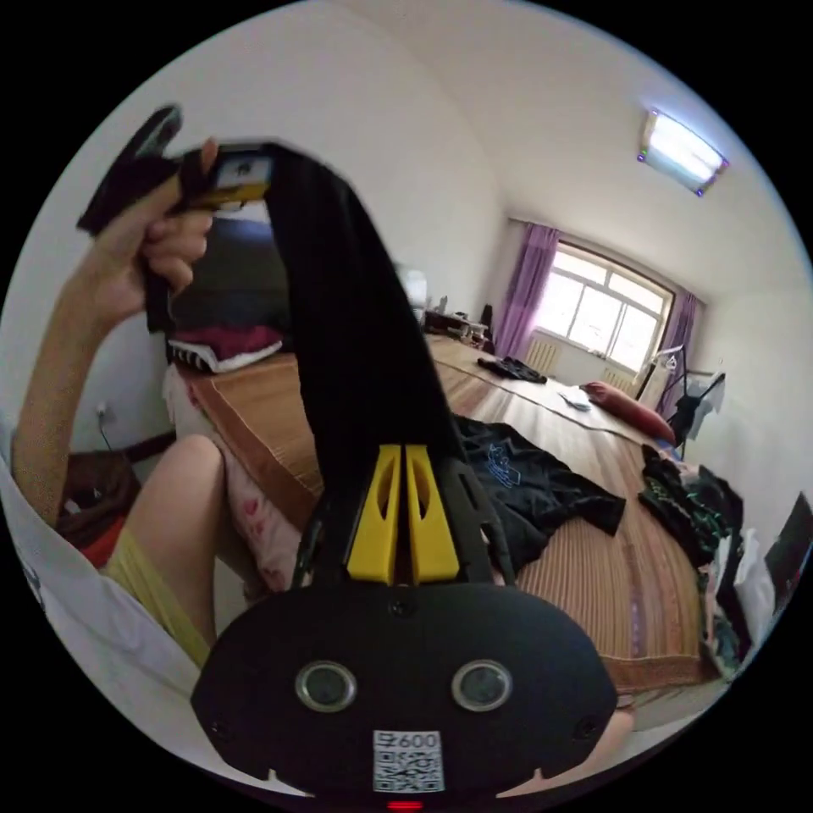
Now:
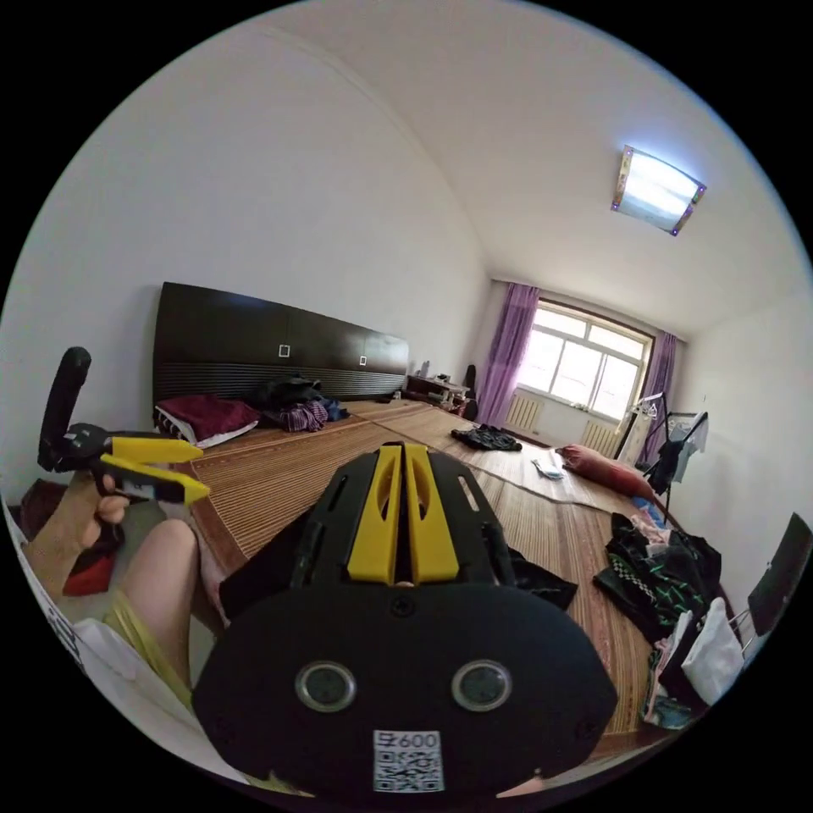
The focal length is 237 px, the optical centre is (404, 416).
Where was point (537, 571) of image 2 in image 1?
[585, 483]
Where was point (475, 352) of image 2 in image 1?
[492, 291]
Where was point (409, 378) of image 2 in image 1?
[427, 314]
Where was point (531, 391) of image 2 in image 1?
[549, 335]
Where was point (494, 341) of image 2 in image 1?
[511, 282]
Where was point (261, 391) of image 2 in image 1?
[281, 318]
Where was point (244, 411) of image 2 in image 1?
[267, 334]
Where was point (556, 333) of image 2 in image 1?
[576, 277]
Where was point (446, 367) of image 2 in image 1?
[463, 305]
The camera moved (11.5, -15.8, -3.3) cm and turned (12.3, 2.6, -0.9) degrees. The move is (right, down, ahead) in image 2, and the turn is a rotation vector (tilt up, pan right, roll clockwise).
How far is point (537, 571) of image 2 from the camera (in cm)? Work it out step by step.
In image 1: (585, 483)
Lens distortion: too large to triangulate
Estimated depth: about 60.8 cm
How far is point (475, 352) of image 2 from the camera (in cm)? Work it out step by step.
In image 1: (492, 291)
Lens distortion: too large to triangulate
Estimated depth: about 524.7 cm
